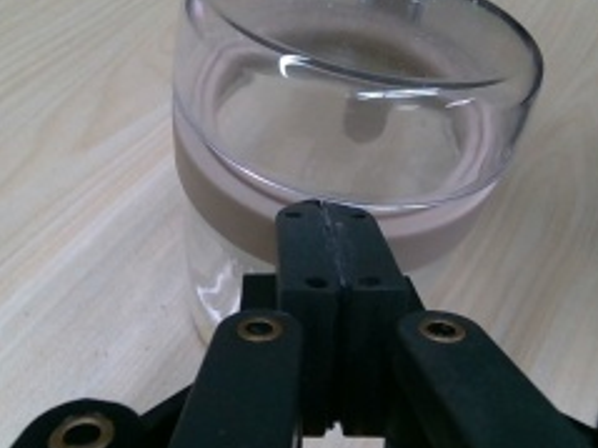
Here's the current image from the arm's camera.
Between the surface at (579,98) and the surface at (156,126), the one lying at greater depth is the surface at (579,98).
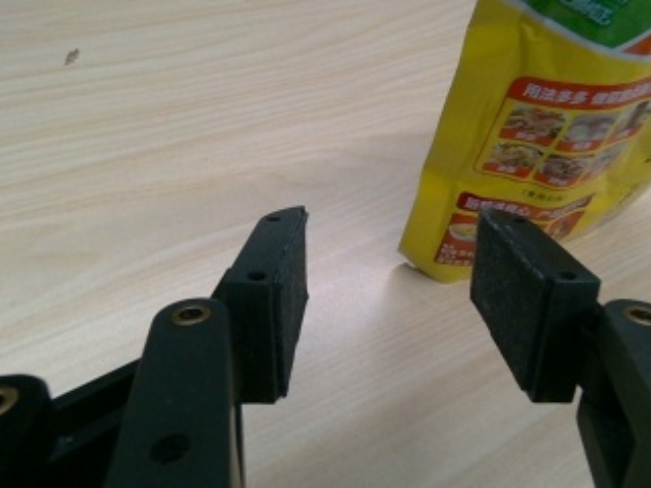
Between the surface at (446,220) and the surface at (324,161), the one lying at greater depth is the surface at (324,161).
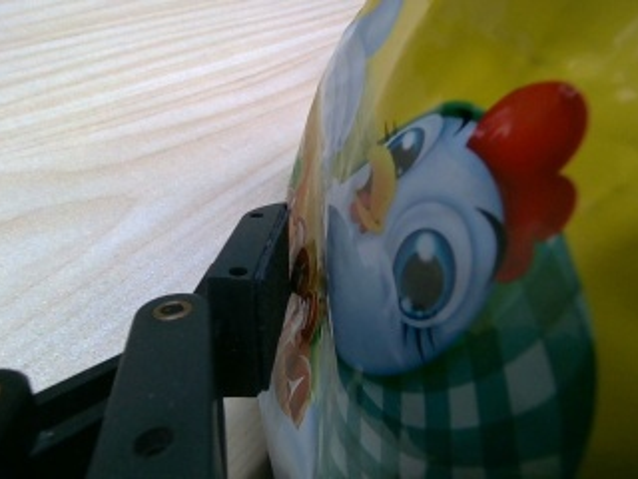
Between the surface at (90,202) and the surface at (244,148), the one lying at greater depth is the surface at (244,148).
